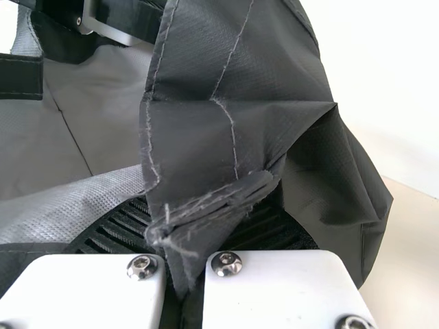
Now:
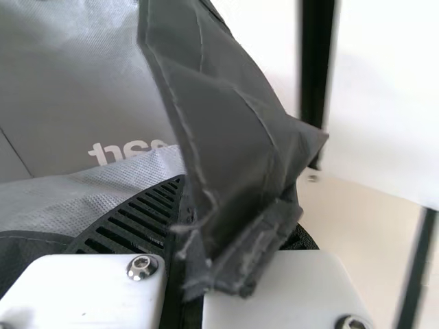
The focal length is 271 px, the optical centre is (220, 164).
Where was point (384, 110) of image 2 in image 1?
out of view
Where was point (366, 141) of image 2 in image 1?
out of view
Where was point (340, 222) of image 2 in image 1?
out of view
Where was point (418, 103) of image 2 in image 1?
out of view
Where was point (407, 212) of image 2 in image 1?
out of view
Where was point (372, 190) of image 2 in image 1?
out of view
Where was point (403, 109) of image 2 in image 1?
out of view
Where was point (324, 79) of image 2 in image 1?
out of view
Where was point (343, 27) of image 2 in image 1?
out of view
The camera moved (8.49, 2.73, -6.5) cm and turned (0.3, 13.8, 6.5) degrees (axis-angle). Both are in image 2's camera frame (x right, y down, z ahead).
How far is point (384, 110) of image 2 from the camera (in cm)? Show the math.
Match in image 1: out of view, so can't triangulate
Depth: about 31.1 cm
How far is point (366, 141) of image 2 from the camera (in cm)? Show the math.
Match in image 1: out of view, so can't triangulate
Depth: about 36.0 cm
